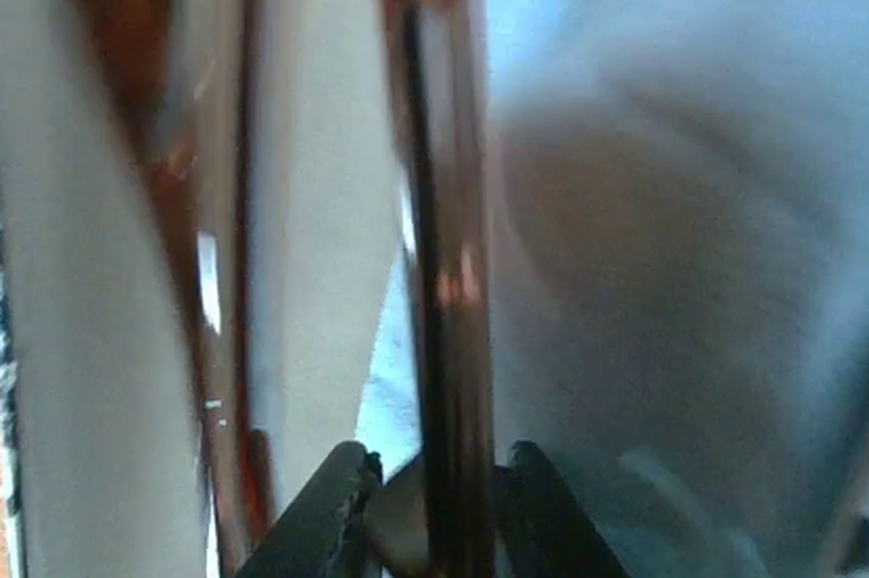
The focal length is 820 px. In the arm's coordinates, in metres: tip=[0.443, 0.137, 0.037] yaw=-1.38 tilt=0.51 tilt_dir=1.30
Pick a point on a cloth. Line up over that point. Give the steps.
Cloth: at (784, 5)
Going straight down, the gripper lands at: (440, 472)
Offset right in the picture ≈ 0.031 m
Offset up in the picture ≈ 0.053 m
Picture right, in the arm's axes = (cos(yaw), sin(yaw)) = (cos(-1.38), sin(-1.38)) = (0.190, -0.982)
Picture up, in the arm's axes = (-sin(yaw), cos(yaw)) = (0.982, 0.190)
Move = offset right × picture right + offset up × picture up = 0.031 × (0.190, -0.982) + 0.053 × (0.982, 0.190) = (0.058, -0.020) m
Target = tip + move = (0.443, 0.137) + (0.058, -0.020) = (0.501, 0.117) m
Length of the move = √(0.058² + (-0.020)²) = 0.061 m
Already lined up (within 0.02 m)? 0.061 ≥ 0.02, so no
